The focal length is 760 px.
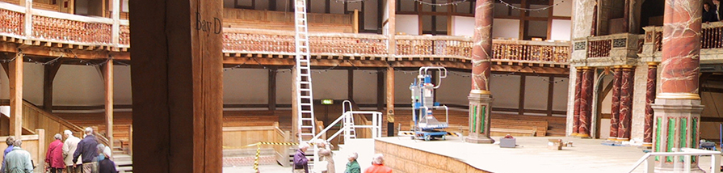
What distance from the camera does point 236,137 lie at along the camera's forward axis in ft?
70.7

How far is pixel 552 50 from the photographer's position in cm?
2414

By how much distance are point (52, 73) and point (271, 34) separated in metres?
6.19

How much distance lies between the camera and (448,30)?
1095 inches

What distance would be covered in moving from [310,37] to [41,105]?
8.22m

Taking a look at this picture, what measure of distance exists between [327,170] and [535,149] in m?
4.17

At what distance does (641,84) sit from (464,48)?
20.3 feet

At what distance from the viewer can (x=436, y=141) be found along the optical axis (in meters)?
16.9

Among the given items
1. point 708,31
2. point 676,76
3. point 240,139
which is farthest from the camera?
point 240,139

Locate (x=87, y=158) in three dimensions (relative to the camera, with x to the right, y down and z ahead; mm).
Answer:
(-4991, 1302, 13947)

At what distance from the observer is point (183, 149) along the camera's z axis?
2862 mm

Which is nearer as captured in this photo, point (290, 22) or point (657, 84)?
point (657, 84)

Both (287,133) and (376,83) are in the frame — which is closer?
(287,133)

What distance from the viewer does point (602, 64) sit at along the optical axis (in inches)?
807

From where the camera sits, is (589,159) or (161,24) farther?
(589,159)

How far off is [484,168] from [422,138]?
22.4 feet

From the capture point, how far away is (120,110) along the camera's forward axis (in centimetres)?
2446

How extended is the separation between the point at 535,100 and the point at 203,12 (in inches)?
1014

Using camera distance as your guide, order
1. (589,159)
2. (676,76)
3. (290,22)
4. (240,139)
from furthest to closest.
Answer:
1. (290,22)
2. (240,139)
3. (589,159)
4. (676,76)

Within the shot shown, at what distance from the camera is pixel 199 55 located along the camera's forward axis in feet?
9.43

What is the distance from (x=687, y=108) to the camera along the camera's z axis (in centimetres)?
1086

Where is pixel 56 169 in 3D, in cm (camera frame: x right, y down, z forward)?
(-644, 175, 1615)

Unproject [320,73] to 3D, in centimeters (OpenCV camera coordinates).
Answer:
(-147, -45, 2735)
